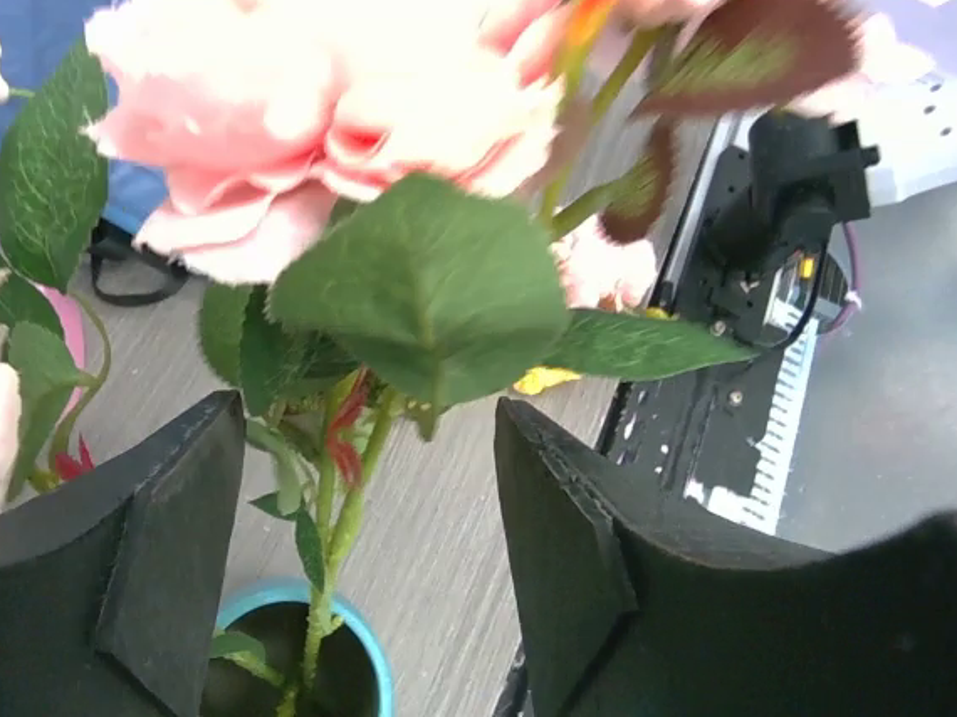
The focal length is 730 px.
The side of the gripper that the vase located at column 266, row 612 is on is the left.
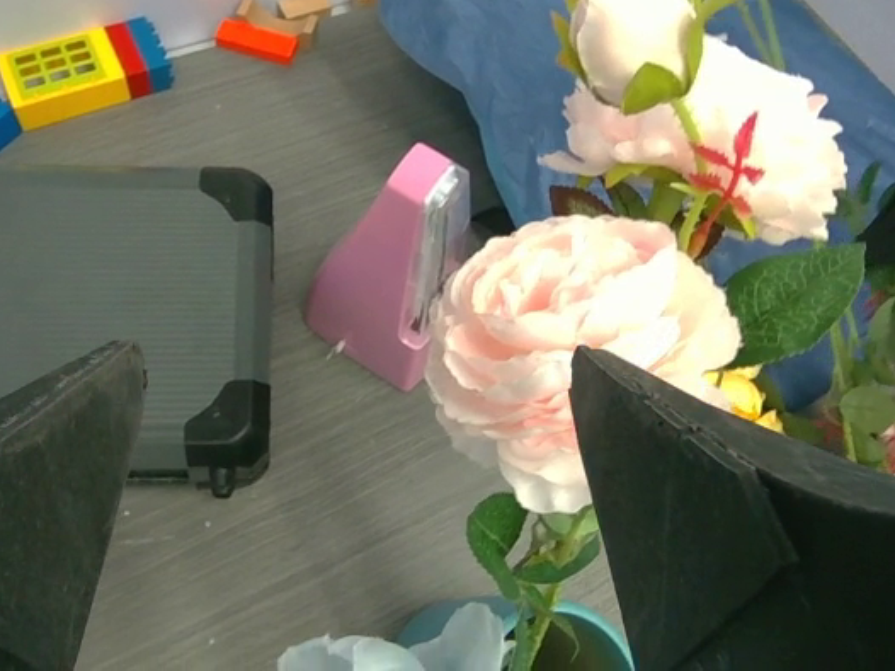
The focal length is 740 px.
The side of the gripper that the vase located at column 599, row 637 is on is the right.
